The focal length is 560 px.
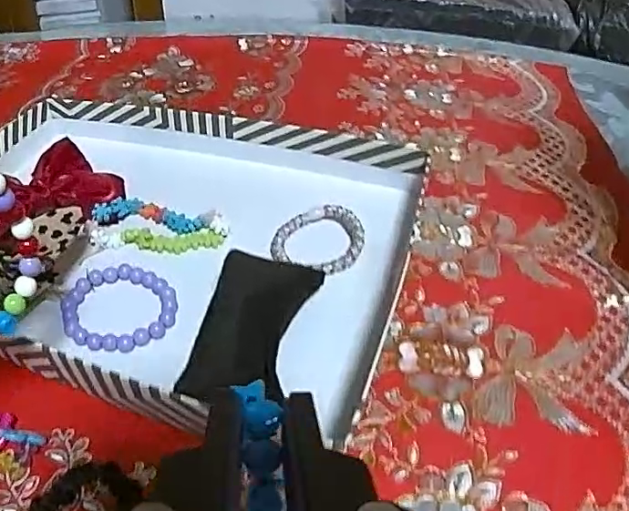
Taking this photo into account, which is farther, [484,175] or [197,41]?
[197,41]

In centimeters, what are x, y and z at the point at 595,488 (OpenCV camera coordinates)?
(14.0, 11.1, 23.0)

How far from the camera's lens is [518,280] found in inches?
13.18

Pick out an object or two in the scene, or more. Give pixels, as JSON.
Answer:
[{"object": "purple bracelet", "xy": [120, 306]}, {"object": "black bracelet", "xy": [77, 493]}, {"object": "blue bead bracelet", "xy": [262, 465]}]

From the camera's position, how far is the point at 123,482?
0.229 m

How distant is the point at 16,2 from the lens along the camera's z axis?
3.716 feet

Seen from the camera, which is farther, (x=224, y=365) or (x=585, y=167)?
(x=585, y=167)

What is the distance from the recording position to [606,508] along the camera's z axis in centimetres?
22.2

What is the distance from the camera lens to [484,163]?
0.430m

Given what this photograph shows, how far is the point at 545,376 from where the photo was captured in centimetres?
28.0

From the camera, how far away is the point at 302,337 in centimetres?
29.8

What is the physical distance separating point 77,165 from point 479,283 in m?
0.291

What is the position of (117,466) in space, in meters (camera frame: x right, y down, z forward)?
(-0.090, 0.099, 0.235)

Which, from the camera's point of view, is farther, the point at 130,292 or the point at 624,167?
the point at 624,167

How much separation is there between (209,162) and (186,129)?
3.3 cm

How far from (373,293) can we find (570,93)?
376 millimetres

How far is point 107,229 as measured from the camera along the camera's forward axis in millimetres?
360

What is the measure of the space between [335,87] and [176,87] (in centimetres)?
15.8
